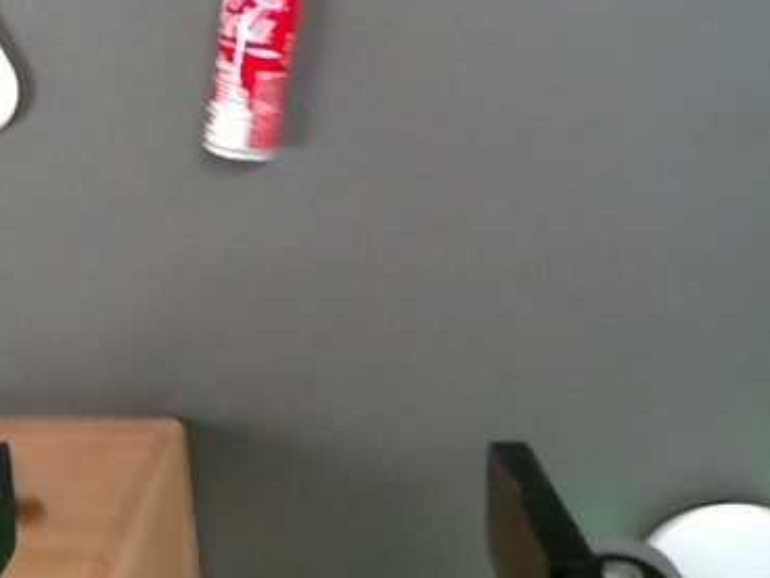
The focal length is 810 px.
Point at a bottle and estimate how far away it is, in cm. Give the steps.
Pixel: (256, 24)
Edges: (221, 16), (294, 26)
Size in the image = sqrt((294 - 221)**2 + (26 - 16)**2) = 74 px
True size ~ 5.0 cm
Depth = focal length * true size / size in the image = 810 * 5.0 / 74 = 54.7 cm
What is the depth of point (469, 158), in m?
0.616
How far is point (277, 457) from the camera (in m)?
0.685
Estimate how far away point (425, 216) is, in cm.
62.8
